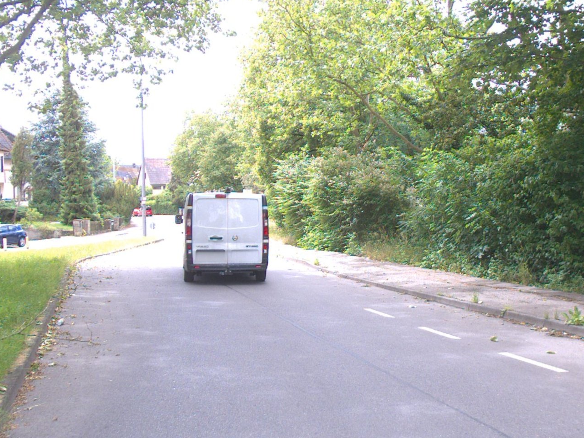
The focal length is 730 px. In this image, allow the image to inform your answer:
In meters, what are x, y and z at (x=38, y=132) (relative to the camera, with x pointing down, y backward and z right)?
(-8.61, -78.17, -26.38)

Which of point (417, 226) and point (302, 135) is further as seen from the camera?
point (302, 135)

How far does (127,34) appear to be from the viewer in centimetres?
1909

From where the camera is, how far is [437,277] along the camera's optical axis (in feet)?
52.7

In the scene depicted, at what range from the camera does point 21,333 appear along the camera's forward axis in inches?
320

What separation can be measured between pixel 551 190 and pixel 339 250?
1269cm

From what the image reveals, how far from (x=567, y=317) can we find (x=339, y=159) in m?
18.3

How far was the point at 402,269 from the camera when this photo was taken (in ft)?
59.8

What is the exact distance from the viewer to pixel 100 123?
8000 cm

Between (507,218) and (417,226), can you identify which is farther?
(417,226)

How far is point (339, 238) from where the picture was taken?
25907 mm

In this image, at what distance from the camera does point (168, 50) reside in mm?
19685

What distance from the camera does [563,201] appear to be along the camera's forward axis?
42.9 feet

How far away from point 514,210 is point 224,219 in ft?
19.9

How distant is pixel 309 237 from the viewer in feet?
99.9

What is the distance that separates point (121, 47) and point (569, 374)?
609 inches

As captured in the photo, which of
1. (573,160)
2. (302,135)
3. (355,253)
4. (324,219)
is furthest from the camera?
(302,135)

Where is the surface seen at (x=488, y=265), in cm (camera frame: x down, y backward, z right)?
(98, -1613, 437)

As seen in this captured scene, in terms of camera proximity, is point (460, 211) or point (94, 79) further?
point (94, 79)

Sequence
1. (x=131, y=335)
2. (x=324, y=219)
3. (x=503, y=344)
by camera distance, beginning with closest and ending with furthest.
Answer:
(x=503, y=344), (x=131, y=335), (x=324, y=219)

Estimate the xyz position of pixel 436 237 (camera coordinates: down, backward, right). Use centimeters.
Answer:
(50, -2026, 402)

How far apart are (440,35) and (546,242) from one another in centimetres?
599

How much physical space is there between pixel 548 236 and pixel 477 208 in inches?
79.2
